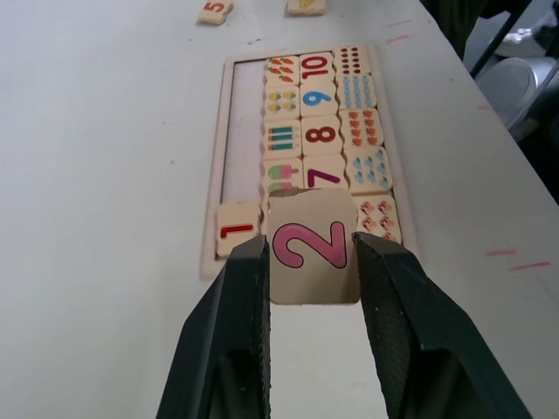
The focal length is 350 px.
Can you estimate how wide the tile at [368, 169] actually is in centimeters?
=> 3 centimeters.
What's the camera depth reading for the tile at [368, 169]?
Options: 15 centimeters | 22 centimeters | 10 centimeters | 6 centimeters
=> 22 centimeters
